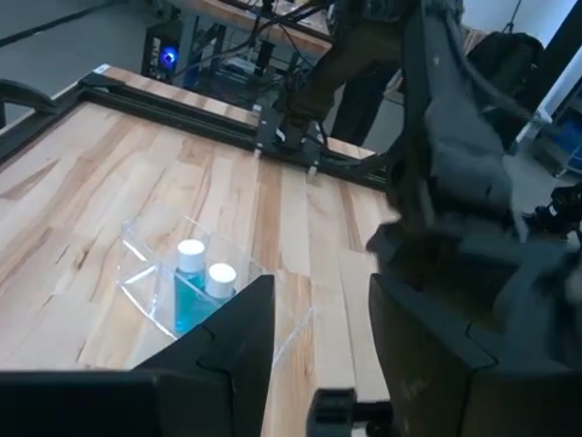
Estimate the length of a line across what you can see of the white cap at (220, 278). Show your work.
Actual span ≈ 2.9 cm
Endpoints: (218, 298), (223, 263)
Span in pixels = √((223 − 218)² + (298 − 263)²) = 35 px
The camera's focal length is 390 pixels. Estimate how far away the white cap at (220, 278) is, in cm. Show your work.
Distance from the camera = focal length × actual span / span in pixels = 390 × 2.9 / 35 = 32.3 cm
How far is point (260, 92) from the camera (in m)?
2.803
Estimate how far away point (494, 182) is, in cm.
25.4
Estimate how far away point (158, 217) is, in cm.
50.0
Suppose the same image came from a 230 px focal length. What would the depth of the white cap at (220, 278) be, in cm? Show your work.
Distance from the camera = focal length × actual span / span in pixels = 230 × 2.9 / 35 = 19.1 cm
